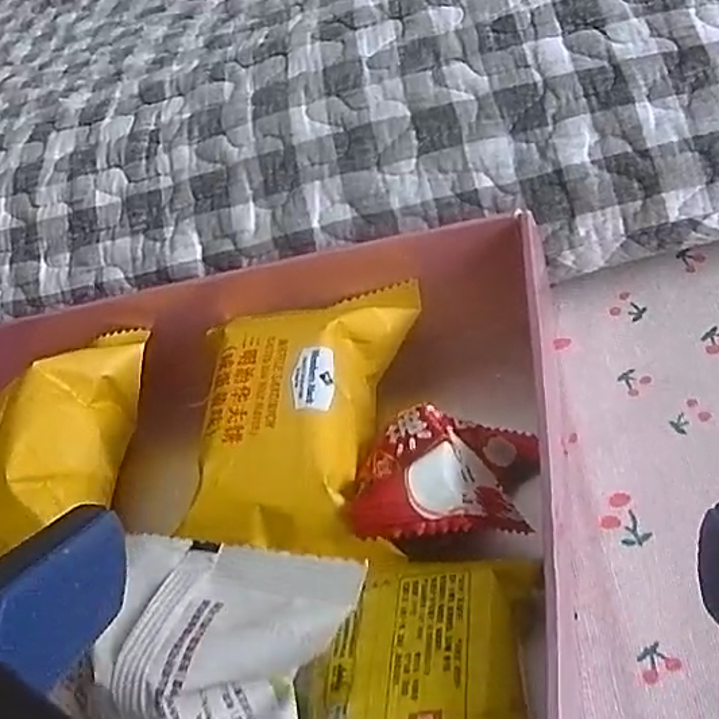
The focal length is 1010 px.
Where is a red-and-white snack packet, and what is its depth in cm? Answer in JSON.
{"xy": [430, 476], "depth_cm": 25.4}
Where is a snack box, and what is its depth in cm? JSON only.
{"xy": [475, 355], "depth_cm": 33.4}
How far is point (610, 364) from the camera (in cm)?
31.7
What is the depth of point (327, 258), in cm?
33.2
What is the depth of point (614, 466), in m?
0.286
